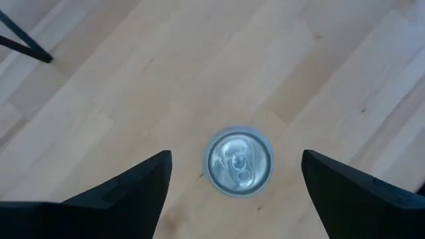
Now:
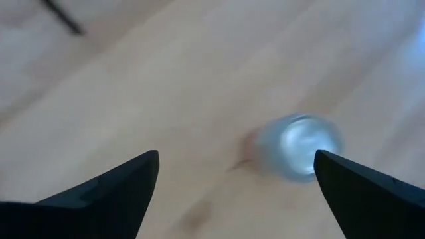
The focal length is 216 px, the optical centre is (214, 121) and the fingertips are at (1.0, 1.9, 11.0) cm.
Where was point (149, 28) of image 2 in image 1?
[111, 45]
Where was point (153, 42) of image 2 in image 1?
[116, 58]
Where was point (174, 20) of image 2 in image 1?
[134, 31]
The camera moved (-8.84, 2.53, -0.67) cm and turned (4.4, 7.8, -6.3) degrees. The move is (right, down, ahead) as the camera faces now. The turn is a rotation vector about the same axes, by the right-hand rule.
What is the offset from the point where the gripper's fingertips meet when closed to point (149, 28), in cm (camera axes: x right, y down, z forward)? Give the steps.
In image 1: (111, 45)
Lens distortion: small
Without the rotation = (111, 45) rotated by (-4.4, -7.8, 6.3) degrees = (84, 45)
Parallax in x = 84 − 149 = -65 px
Pixels from centre = 84 − 214 = -130 px
Depth = (focal length × move right − pixels from centre × move ahead) ÷ parallax = (216 × (-8.84) − (-130) × (-0.67)) ÷ (-65) = (-1909.44 − 87.1) ÷ (-65) = -1996.54 ÷ (-65) = 30.7 cm
Right of the camera ≈ -9.4 cm
Down from the camera ≈ -13.4 cm
Offset = (right, down, depth) − fingertips = (-9.4, -13.4, 30.7) − (1.0, 1.9, 11.0) = (-10.4, -15.3, 19.7) cm
Between the fingers? no
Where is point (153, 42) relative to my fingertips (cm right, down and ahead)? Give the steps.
In image 1: (116, 58)
Lens distortion: small
Without the rotation = (116, 58) rotated by (-4.4, -7.8, 6.3) degrees = (88, 59)
Parallax in x = 88 − 153 = -65 px
Pixels from centre = 88 − 214 = -126 px
Depth = (focal length × move right − pixels from centre × move ahead) ÷ parallax = (216 × (-8.84) − (-126) × (-0.67)) ÷ (-65) = (-1909.44 − 84.42) ÷ (-65) = -1993.86 ÷ (-65) = 30.7 cm
Right of the camera = (x − centre x) × depth ÷ focal length = (153 − 214) × 30.7 ÷ 216 = -8.7 cm
Down from the camera = (y − centre y) × depth ÷ focal length = (42 − 121) × 30.7 ÷ 216 = -11.2 cm
Offset = (right, down, depth) − fingertips = (-8.7, -11.2, 30.7) − (1.0, 1.9, 11.0) = (-9.7, -13.1, 19.7) cm
Between the fingers? no
